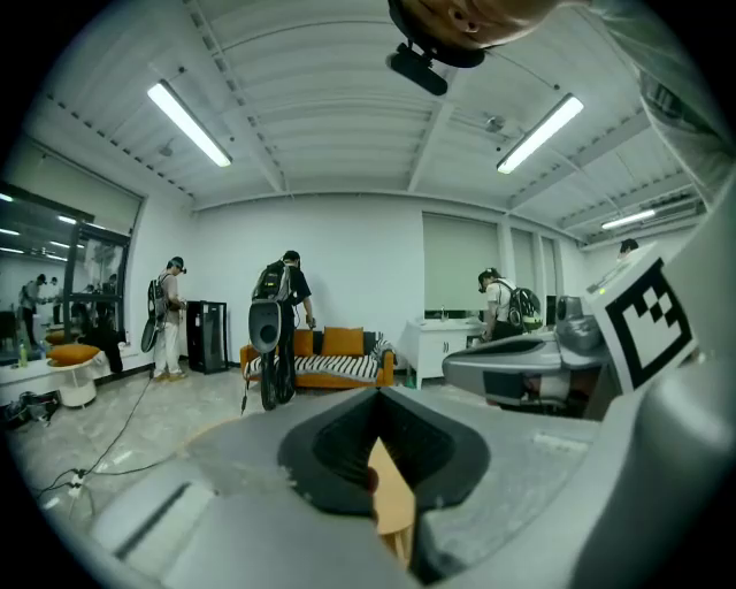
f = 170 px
**Compute the depth of the spot at 513,275 in camera coordinates. In feet, please.**
8.3 feet

**the depth at the spot at 323,177? In feet, please.**
7.2 feet

**Locate the orange sofa and estimate the distance from the camera (feet).**
334,354, 6.8 feet

